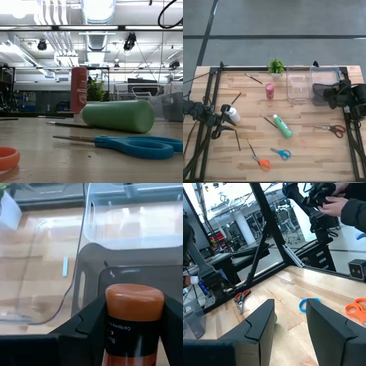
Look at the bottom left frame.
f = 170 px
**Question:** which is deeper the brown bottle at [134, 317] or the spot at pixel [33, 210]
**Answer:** That's the spot at pixel [33, 210].

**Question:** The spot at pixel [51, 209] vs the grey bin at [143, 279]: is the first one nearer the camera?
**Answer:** No.

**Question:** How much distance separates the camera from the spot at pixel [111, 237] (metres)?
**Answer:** About 0.349 metres.

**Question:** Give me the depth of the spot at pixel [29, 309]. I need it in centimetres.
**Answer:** Depth: 35.1 centimetres.

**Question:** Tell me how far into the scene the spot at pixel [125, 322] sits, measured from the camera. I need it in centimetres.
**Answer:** Depth: 8.2 centimetres.

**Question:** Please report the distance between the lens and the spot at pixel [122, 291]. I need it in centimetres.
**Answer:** Estimated at 8.7 centimetres.

